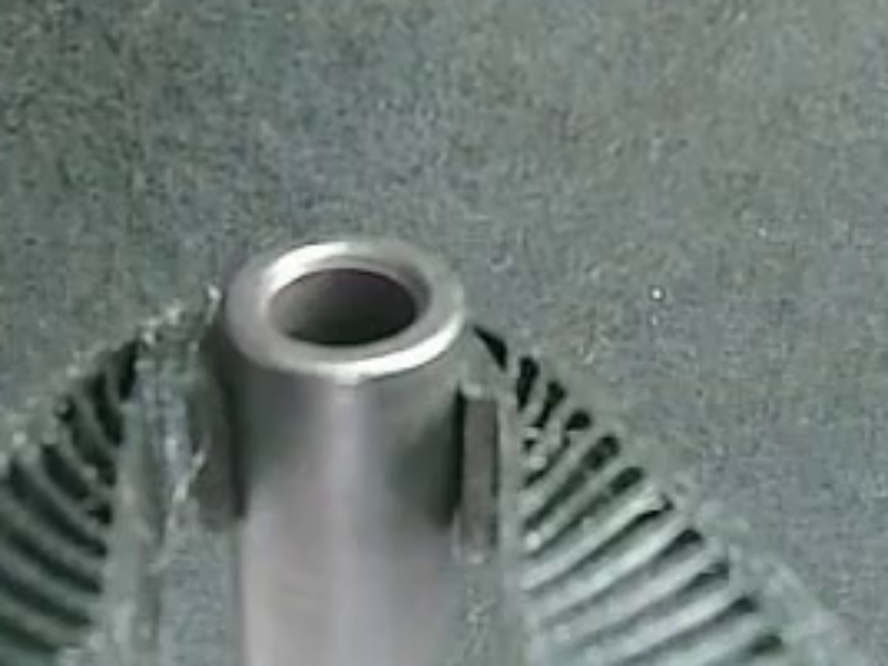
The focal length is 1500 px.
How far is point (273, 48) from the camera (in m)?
0.205
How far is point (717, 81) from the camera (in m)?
0.233
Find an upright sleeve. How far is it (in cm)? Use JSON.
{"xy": [346, 541], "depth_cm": 12.1}
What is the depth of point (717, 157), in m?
0.233
